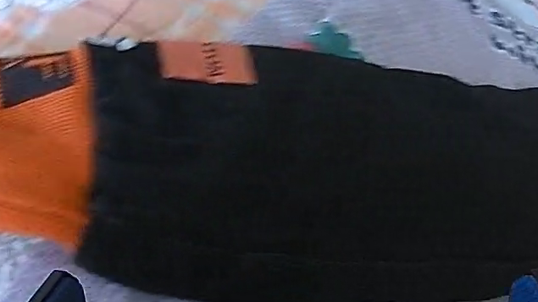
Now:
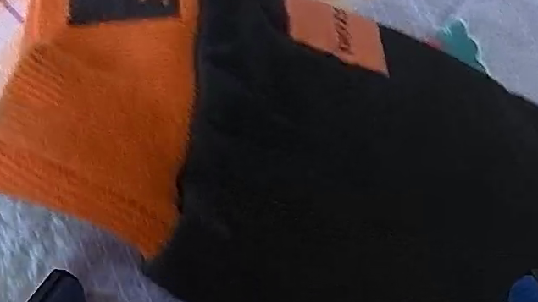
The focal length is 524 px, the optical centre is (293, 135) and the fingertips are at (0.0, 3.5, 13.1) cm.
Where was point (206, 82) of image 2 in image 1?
[98, 126]
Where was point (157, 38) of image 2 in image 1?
[62, 103]
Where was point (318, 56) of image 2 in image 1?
[190, 84]
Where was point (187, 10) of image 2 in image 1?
[80, 77]
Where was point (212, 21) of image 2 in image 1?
[97, 81]
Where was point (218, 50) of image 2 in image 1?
[103, 101]
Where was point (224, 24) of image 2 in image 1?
[106, 81]
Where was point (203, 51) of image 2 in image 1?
[94, 104]
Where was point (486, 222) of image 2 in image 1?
[360, 182]
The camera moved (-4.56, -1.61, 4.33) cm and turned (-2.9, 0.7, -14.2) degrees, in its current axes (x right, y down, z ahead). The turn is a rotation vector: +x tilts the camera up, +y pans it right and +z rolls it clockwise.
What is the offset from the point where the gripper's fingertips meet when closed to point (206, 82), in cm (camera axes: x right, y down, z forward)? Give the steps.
Same point in image 1: (98, 126)
Lens distortion: too large to triangulate
Depth by eye: about 13.8 cm
Right of the camera = (x - centre x) * depth / focal length = (206 - 293) * 13.8 / 524 = -2.3 cm
Down from the camera = (y - centre y) * depth / focal length = (82 - 135) * 13.8 / 524 = -1.4 cm
From the fingertips = (right, down, depth) - fingertips = (-2.3, -1.4, 13.8) - (0.0, 3.5, 13.1) = (-2.3, -4.9, 0.7) cm
Between the fingers? no
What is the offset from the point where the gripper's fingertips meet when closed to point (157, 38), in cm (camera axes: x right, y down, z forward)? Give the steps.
Same point in image 1: (62, 103)
Lens distortion: too large to triangulate
Depth by eye: about 13.8 cm
Right of the camera: about -3.7 cm
Down from the camera: about -2.7 cm
From the fingertips = (right, down, depth) - fingertips = (-3.7, -2.7, 13.8) - (0.0, 3.5, 13.1) = (-3.7, -6.2, 0.7) cm
Between the fingers? no
